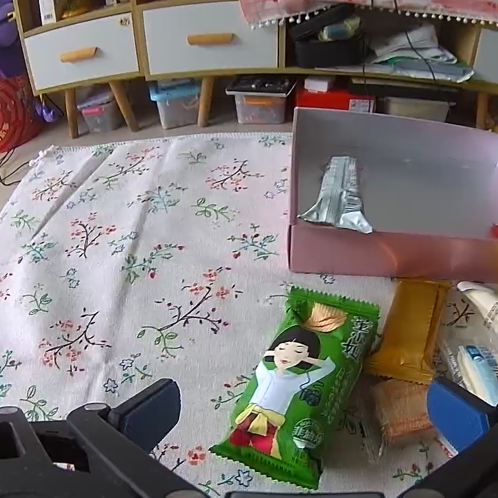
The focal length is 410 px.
- Is the shallow pink box at (435, 182) more or less of a hazard to an arm working on the left side of the view than to one on the right?
- Less
- Suppose the shallow pink box at (435, 182) gets bumped leftward in the photo. Does that move it toward the centre?
- Yes
